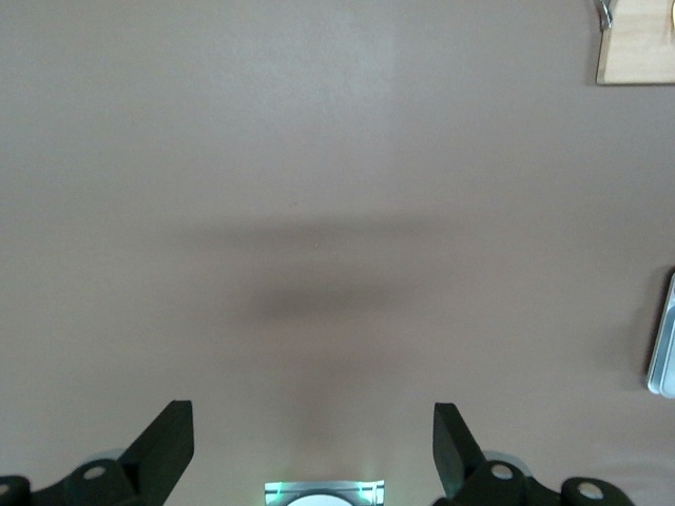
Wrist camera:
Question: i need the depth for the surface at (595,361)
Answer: 61.0 cm.

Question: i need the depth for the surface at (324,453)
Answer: 64.6 cm.

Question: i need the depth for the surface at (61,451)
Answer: 62.8 cm.

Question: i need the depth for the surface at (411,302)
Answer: 57.1 cm.

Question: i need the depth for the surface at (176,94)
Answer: 47.9 cm.

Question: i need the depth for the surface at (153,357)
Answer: 58.4 cm.

